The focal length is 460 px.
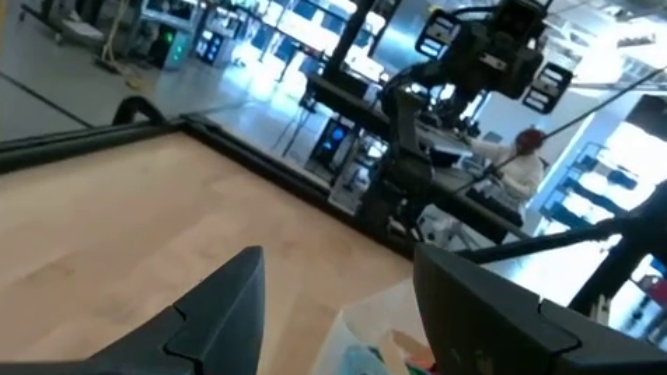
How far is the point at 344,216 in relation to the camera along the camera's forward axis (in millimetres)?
767

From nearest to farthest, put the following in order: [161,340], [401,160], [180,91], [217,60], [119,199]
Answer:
[161,340] < [119,199] < [401,160] < [180,91] < [217,60]

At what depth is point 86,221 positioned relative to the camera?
0.41 m

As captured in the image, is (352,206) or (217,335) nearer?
(217,335)

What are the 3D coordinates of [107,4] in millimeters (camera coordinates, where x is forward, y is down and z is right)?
(4019, -1708, -2114)

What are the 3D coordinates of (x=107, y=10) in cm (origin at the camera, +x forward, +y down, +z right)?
(403.5, -166.2, -212.2)

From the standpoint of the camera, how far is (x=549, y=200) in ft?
14.48

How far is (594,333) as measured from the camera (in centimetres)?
6.6

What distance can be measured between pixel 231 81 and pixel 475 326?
5.03 meters

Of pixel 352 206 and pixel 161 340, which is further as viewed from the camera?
pixel 352 206

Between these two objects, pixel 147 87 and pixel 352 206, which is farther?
pixel 147 87

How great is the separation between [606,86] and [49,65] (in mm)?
4794

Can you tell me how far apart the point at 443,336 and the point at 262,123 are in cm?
409.3

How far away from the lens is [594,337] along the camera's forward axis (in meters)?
0.06

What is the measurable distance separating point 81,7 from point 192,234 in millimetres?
4451

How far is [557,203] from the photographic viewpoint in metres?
4.39

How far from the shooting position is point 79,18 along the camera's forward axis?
13.061ft

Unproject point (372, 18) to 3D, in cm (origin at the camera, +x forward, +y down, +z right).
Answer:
(142.5, -52.9, 11.7)

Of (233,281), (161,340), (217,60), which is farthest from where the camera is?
(217,60)

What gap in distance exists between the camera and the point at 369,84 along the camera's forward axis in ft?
4.60

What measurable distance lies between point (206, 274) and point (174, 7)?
456.1cm

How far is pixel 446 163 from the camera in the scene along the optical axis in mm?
1519

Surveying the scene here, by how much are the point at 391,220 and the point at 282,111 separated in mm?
3784
